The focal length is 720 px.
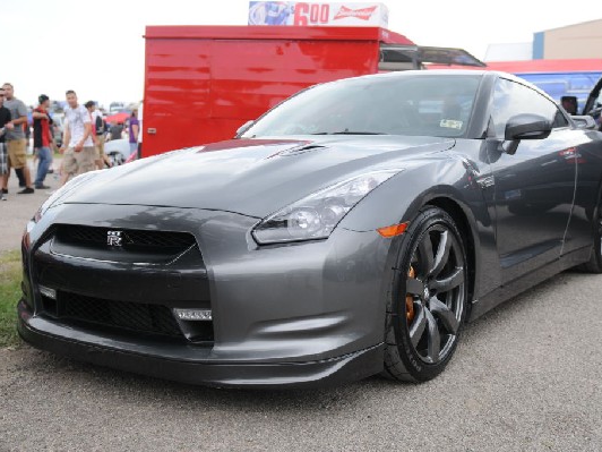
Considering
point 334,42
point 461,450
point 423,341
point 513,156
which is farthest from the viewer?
point 334,42

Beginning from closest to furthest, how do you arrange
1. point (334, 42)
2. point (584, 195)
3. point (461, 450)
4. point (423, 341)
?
point (461, 450) < point (423, 341) < point (584, 195) < point (334, 42)

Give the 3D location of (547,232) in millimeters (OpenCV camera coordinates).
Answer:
(1404, 39, 4080)

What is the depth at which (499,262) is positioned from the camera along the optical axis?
11.6 ft

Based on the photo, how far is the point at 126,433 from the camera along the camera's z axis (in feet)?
8.15

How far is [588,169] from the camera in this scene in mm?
4754

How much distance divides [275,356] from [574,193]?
273 centimetres

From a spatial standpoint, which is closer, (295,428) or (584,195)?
(295,428)

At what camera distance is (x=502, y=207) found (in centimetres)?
353

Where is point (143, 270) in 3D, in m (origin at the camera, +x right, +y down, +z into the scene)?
(-0.56, 0.16, 2.57)

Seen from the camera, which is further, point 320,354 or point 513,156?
point 513,156

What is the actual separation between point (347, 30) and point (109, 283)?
691cm

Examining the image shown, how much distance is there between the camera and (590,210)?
4777 mm

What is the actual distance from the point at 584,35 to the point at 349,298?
44773 mm

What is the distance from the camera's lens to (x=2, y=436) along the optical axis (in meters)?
2.46

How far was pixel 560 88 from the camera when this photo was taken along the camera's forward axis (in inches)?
755

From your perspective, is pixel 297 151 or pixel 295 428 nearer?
pixel 295 428

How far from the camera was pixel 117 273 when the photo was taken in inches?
103

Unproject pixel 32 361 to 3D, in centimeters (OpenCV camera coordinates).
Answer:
(-120, 61, 323)

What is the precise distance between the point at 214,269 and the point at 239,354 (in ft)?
1.02

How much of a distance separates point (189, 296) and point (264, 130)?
1.86 m

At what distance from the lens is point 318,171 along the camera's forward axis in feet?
9.49

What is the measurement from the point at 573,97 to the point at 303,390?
6.42 meters
